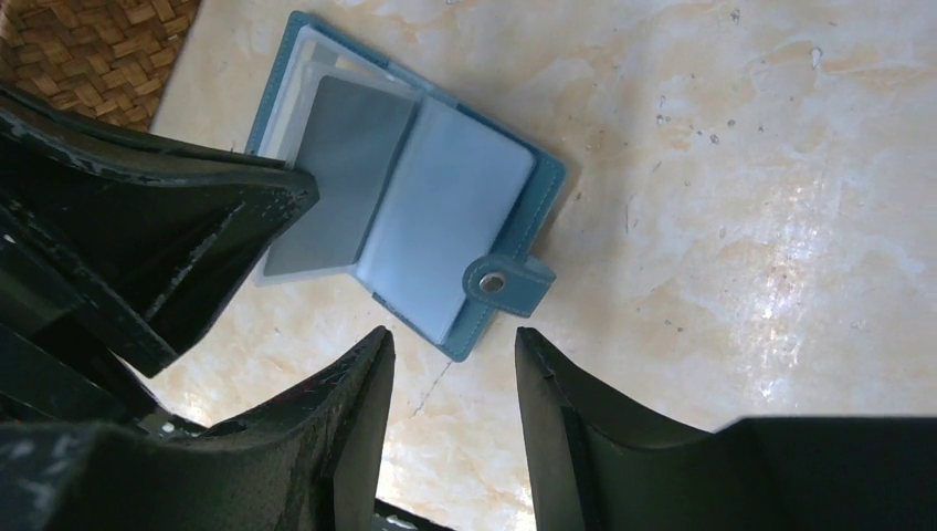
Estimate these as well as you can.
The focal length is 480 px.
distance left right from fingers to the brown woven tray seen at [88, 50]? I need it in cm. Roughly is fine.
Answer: 18 to the left
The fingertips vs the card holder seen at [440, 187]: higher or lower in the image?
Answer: lower
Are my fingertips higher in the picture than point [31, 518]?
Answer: yes
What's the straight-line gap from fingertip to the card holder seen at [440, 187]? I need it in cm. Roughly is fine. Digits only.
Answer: 8
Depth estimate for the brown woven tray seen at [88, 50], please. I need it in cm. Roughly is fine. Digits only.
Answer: 23
